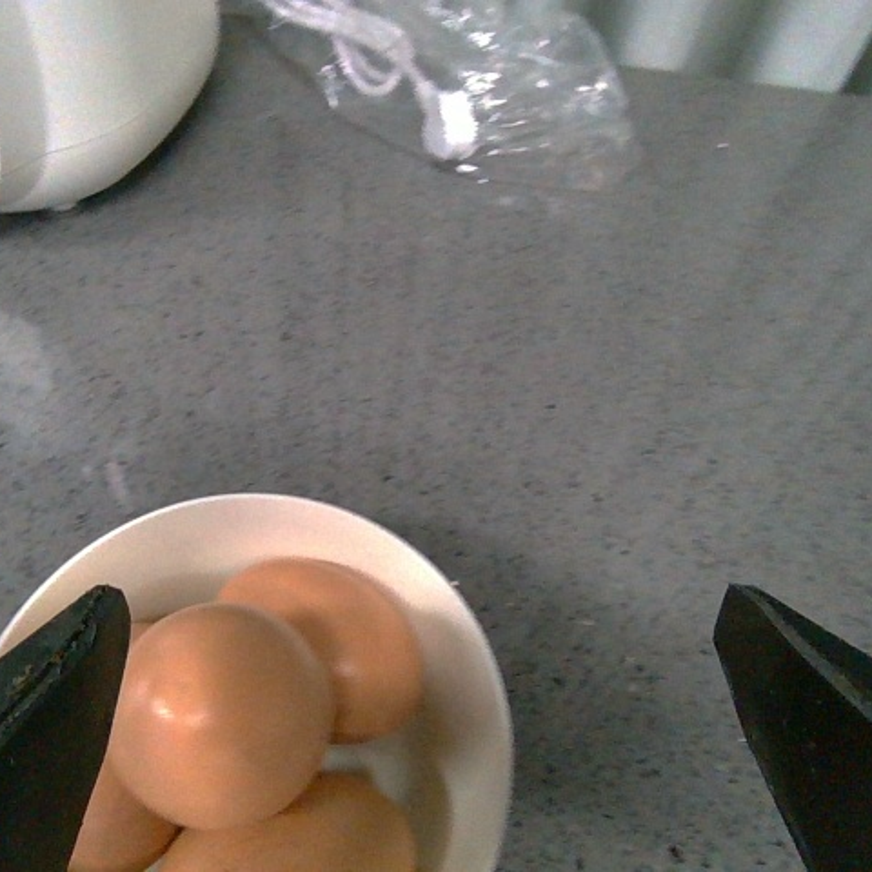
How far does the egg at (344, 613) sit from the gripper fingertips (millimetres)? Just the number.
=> 76
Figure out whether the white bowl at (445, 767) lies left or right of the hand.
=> right
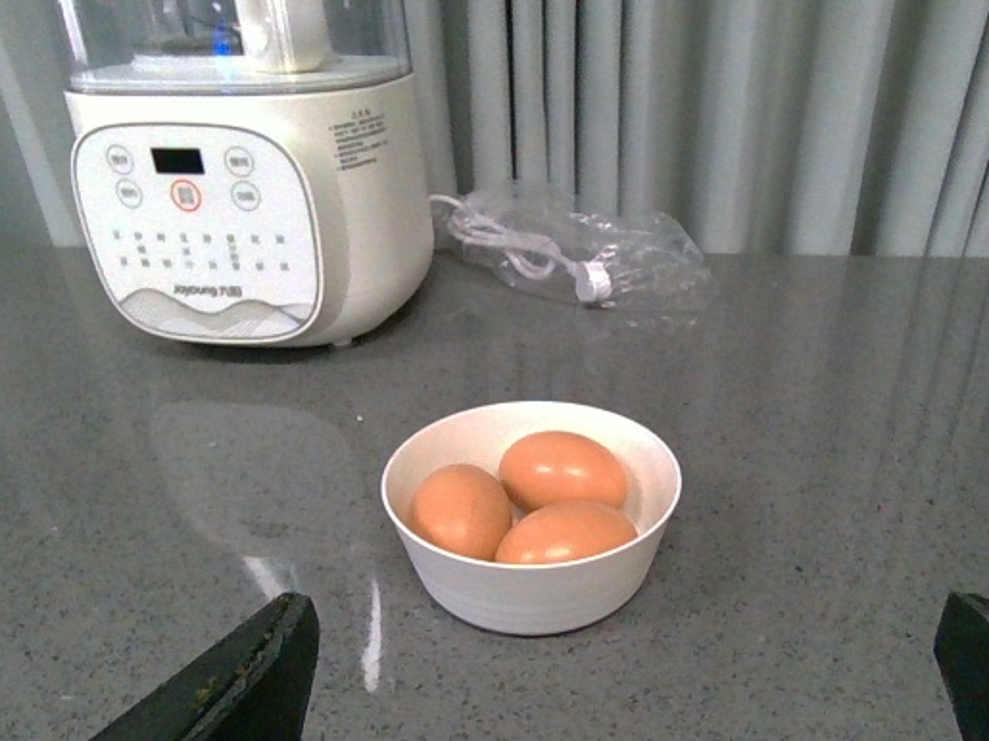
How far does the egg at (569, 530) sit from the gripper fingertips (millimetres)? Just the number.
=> 179
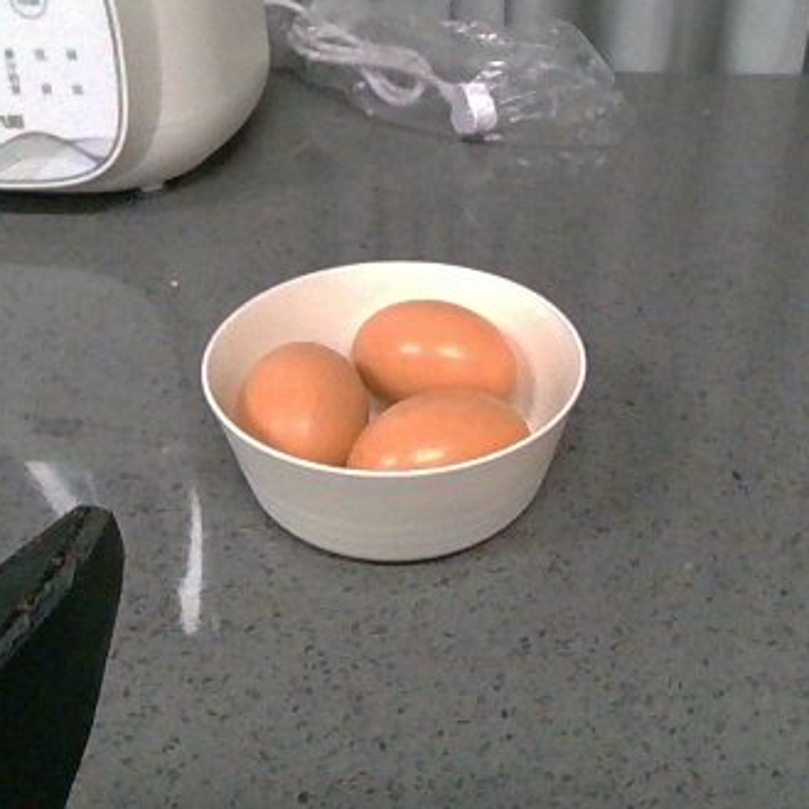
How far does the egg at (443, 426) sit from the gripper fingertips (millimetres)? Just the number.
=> 179
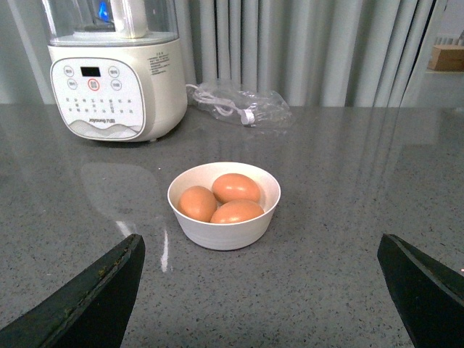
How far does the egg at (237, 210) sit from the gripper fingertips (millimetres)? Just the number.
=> 180
